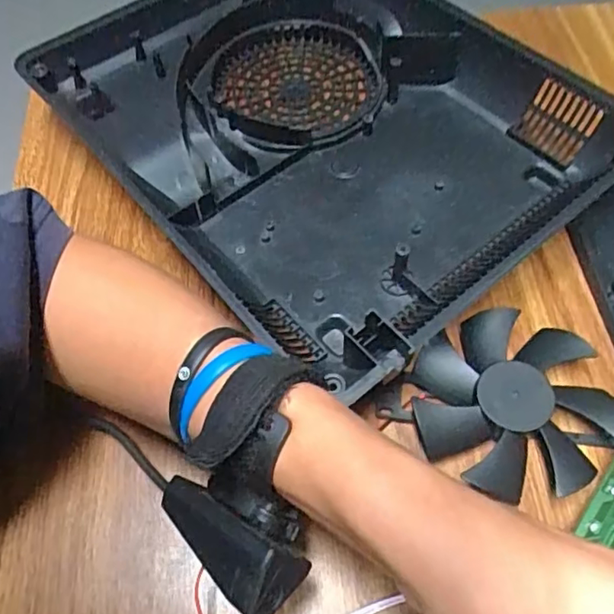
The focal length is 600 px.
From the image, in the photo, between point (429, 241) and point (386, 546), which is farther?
point (429, 241)

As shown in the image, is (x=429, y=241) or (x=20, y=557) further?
(x=429, y=241)

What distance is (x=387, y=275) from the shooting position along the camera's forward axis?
0.36 metres

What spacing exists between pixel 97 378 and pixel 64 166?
0.790ft

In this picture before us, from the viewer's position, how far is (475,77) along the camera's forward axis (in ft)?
1.48

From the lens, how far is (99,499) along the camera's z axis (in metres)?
0.31

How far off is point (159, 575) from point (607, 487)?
22.7 cm

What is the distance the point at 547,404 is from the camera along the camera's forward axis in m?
0.31

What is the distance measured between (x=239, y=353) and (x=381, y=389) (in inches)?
4.76

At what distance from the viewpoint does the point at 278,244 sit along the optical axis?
0.39m

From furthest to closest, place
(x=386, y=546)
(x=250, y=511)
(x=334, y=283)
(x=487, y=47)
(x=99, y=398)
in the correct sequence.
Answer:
1. (x=487, y=47)
2. (x=334, y=283)
3. (x=99, y=398)
4. (x=250, y=511)
5. (x=386, y=546)

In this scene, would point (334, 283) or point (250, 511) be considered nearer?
point (250, 511)

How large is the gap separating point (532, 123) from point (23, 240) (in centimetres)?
33.3

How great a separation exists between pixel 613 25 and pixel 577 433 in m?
0.36

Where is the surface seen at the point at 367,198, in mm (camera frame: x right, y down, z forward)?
(40, -72, 401)

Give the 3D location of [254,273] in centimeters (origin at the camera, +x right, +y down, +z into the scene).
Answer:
(-3.3, -2.1, 37.3)

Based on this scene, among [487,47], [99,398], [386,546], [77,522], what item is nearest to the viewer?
[386,546]

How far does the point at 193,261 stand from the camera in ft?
1.09

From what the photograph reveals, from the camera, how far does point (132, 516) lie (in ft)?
1.00

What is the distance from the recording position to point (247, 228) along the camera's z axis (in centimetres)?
38.5

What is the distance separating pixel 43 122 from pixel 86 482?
0.28 meters

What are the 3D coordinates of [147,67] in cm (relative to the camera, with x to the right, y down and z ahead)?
(-12.3, -18.4, 46.5)

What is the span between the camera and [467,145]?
0.42 m
